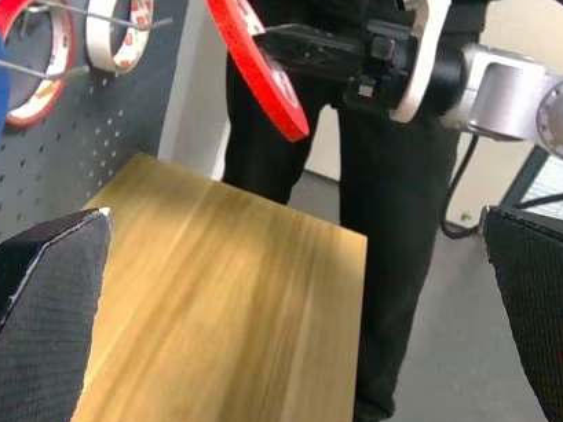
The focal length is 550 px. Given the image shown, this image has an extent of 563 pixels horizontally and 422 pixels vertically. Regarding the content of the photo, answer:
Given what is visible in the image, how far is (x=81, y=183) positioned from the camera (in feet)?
1.577

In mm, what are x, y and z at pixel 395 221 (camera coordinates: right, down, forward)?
(170, 16, 830)

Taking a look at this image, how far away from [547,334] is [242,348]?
0.360 meters

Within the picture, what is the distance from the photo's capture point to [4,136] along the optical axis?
32.2cm

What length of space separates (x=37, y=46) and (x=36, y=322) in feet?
1.002

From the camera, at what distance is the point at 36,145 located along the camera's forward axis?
37.0 cm

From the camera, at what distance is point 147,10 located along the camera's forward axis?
0.436 meters

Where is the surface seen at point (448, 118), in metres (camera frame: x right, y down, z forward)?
(0.116, -0.065, 0.381)

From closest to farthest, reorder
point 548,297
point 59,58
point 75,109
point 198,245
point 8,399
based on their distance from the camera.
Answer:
point 8,399
point 548,297
point 59,58
point 75,109
point 198,245

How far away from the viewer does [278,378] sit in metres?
0.416

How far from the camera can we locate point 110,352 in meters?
0.385

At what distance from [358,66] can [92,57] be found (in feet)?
0.653

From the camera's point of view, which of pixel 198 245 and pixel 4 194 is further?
pixel 198 245

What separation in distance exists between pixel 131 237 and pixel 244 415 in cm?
19.4

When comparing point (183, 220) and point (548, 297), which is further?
point (183, 220)

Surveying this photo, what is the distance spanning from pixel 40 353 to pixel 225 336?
0.369 m

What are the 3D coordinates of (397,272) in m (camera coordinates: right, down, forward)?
(0.182, 0.098, 0.880)

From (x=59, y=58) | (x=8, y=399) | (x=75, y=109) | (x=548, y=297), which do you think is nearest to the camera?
(x=8, y=399)

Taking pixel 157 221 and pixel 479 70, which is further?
pixel 157 221

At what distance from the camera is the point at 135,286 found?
0.440m

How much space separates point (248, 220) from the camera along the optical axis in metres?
0.569

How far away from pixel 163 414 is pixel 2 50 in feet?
0.820

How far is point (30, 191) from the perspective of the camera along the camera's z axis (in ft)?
1.272
